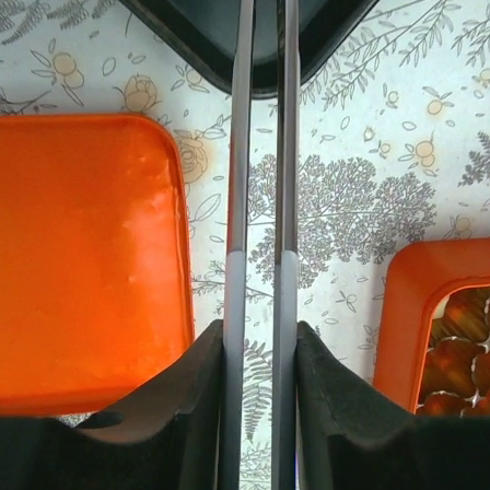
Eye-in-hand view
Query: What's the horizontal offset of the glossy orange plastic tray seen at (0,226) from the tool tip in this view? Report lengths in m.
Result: Left 0.147 m
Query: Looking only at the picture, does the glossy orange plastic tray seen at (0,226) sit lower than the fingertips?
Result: No
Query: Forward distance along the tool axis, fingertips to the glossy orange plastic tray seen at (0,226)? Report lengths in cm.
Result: 10.2 cm
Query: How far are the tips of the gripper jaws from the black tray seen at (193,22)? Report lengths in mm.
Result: 167 mm
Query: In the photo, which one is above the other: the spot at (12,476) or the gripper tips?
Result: The gripper tips
